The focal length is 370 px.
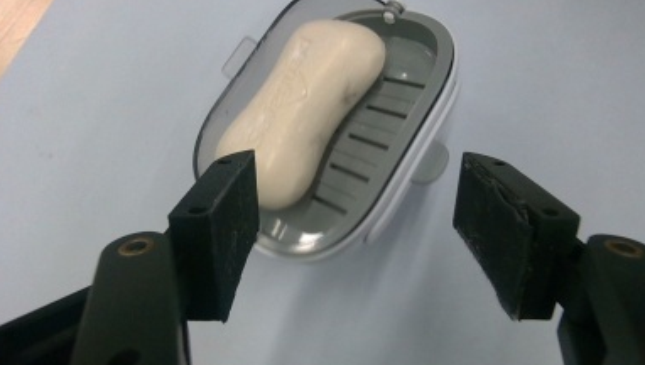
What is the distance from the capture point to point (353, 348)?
0.185m

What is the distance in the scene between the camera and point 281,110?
16.2cm

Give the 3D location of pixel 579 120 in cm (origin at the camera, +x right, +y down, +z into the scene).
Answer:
(14.8, -3.5, 20.5)

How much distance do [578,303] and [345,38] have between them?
0.446 ft

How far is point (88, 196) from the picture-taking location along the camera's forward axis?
218 millimetres

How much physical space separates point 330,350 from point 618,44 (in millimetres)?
244

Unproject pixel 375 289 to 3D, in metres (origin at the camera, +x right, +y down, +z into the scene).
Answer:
(0.028, 0.056, 0.191)

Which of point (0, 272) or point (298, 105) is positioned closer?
point (298, 105)

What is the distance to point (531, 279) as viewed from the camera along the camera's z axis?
0.076 metres

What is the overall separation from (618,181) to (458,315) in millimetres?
118

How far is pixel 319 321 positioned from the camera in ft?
0.620

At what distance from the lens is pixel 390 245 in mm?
195

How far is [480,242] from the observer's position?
0.313 feet

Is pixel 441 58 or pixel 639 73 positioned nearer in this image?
pixel 441 58

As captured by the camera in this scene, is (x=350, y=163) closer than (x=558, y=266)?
No

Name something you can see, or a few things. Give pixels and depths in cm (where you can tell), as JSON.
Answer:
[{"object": "clear lid", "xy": [228, 95]}, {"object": "grey ribbed insert", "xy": [360, 149], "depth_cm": 16.3}, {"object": "soap dish", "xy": [399, 146], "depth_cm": 14.7}]

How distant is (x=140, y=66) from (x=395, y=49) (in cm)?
16.3

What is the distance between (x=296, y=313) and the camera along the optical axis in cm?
19.1
